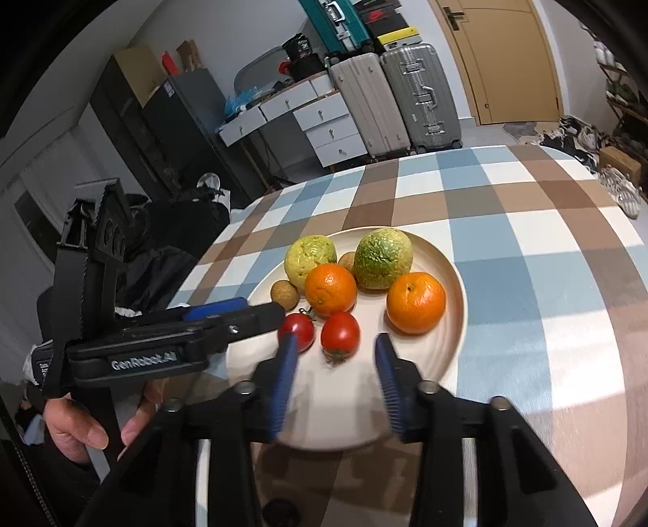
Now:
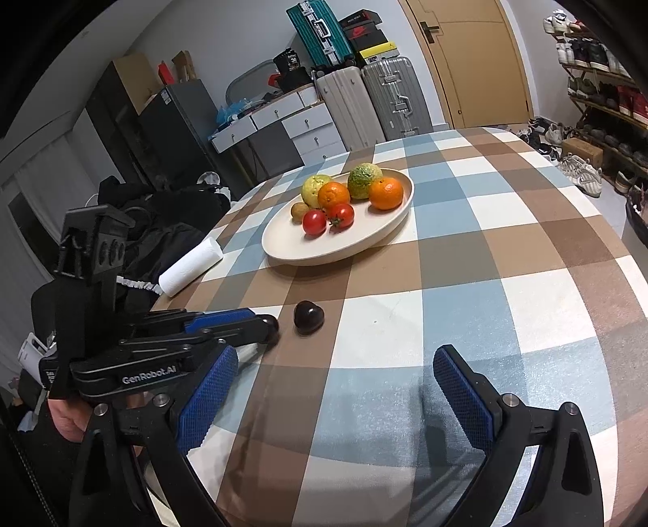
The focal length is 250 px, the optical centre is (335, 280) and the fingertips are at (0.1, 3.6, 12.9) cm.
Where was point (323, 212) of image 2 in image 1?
[311, 321]
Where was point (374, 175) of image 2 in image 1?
[398, 260]
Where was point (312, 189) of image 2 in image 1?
[298, 267]
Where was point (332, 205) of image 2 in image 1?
[326, 313]
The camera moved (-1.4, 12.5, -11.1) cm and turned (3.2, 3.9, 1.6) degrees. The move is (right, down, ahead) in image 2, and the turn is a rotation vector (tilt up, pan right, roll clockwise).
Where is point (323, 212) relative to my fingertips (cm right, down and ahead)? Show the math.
In image 1: (311, 321)
Lens distortion: small
Without the rotation = (311, 321) rotated by (-3.2, -3.9, -1.6) degrees = (295, 337)
Parallax in y = 337 - 212 = 125 px
Pixels from centre = 337 - 280 = 57 px
Depth = (focal length × move down - pixels from centre × move ahead) / parallax = (250 × 12.5 - 57 × (-11.1)) / 125 = (3125 - (-632.7)) / 125 = 3757.7 / 125 = 30.1 cm
Right of the camera ≈ -1.5 cm
Down from the camera ≈ -8.5 cm
From the fingertips = (right, down, depth) - fingertips = (-1.5, -8.5, 30.1) - (0.1, 3.6, 12.9) = (-1.6, -12.1, 17.2) cm
If I closed now, would that point be between the fingertips? no
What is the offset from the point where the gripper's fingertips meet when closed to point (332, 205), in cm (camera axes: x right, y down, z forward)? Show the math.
In image 1: (326, 313)
Lens distortion: small
Without the rotation = (326, 313) rotated by (-3.2, -3.9, -1.6) degrees = (310, 328)
Parallax in y = 328 - 205 = 123 px
Pixels from centre = 328 - 280 = 48 px
Depth = (focal length × move down - pixels from centre × move ahead) / parallax = (250 × 12.5 - 48 × (-11.1)) / 123 = (3125 - (-532.8)) / 123 = 3657.8 / 123 = 29.7 cm
Right of the camera ≈ -0.4 cm
Down from the camera ≈ -9.3 cm
From the fingertips = (right, down, depth) - fingertips = (-0.4, -9.3, 29.7) - (0.1, 3.6, 12.9) = (-0.5, -12.9, 16.8) cm
If I closed now, would that point be between the fingertips? no
